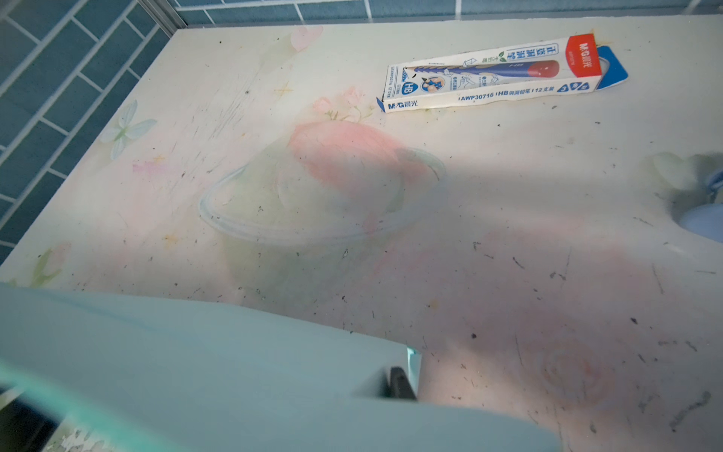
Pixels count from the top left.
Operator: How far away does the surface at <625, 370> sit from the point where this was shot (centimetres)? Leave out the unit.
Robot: 15.3
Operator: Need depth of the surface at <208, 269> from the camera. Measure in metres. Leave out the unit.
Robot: 0.263
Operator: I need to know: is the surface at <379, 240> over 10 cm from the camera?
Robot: Yes
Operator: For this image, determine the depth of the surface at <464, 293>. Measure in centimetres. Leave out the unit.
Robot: 19.1
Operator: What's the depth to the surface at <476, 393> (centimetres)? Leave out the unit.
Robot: 16.8
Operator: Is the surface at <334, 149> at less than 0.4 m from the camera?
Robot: Yes
